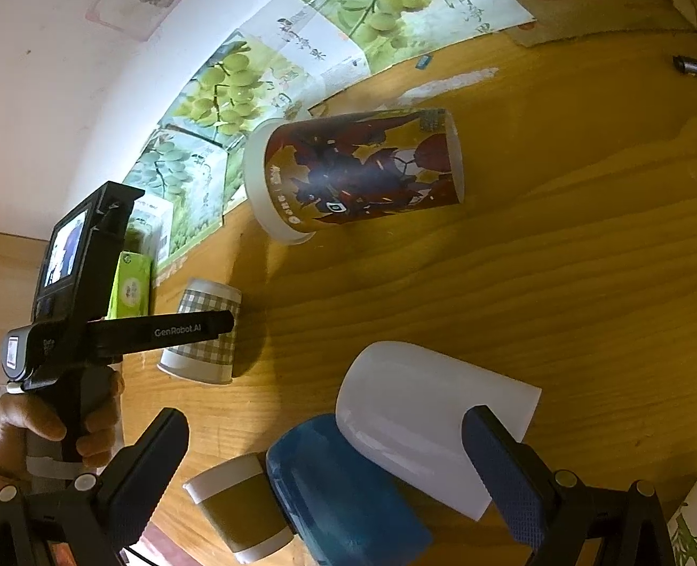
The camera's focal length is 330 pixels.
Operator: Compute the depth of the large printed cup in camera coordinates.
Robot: 16.2 cm
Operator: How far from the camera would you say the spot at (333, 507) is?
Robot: 14.0 cm
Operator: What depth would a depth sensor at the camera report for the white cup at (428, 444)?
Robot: 12.0 cm
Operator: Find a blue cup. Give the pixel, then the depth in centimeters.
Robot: (347, 503), 13.9 cm
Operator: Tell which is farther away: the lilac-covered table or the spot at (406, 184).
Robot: not in the image
